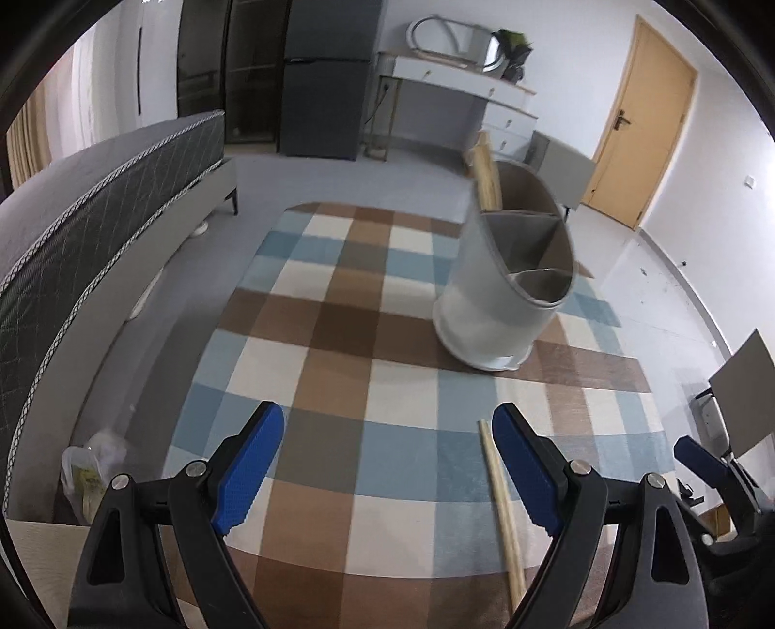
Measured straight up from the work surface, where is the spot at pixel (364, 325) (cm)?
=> 0.0 centimetres.
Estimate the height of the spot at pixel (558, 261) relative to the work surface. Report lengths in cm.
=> 11.2 centimetres.
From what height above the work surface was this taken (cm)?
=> 23.0 centimetres.
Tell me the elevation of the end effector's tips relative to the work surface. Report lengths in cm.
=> 11.0 centimetres.
